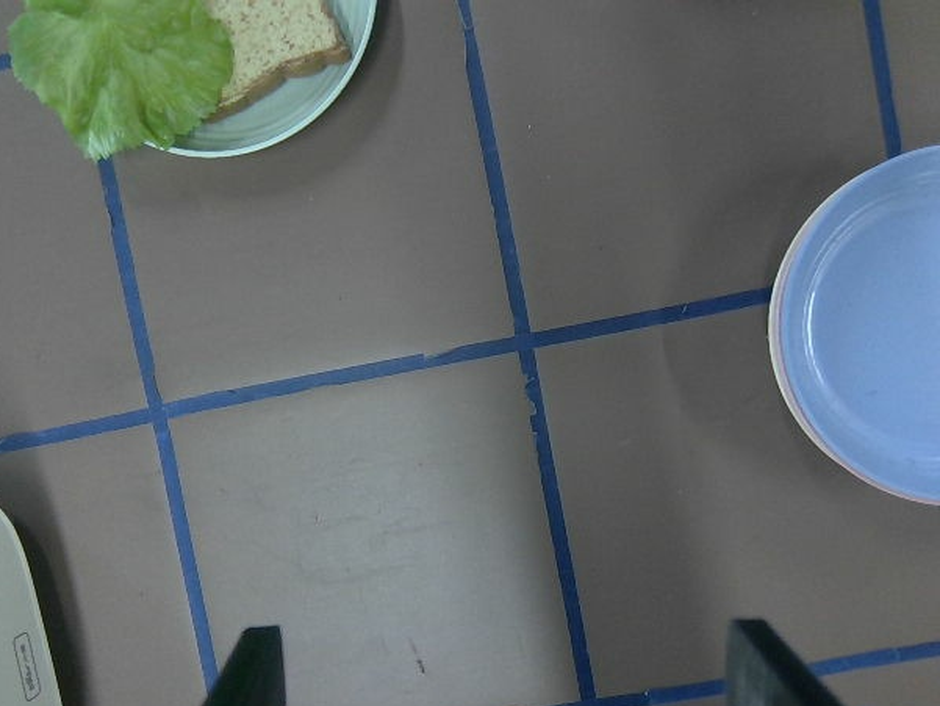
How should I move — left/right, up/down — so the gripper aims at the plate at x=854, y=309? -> right 23.5 centimetres, then up 6.7 centimetres
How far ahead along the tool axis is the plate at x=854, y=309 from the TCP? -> ~29.1 centimetres
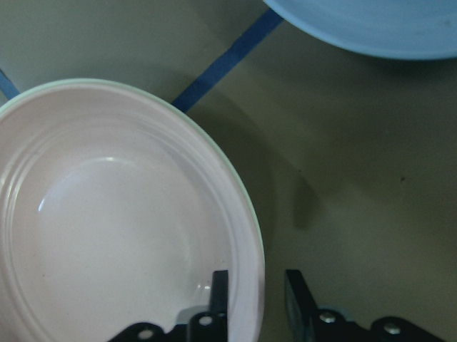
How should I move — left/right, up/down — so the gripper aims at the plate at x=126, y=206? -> left 7.8 centimetres, then up 3.1 centimetres
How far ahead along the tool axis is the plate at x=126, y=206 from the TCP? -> ~4.8 centimetres
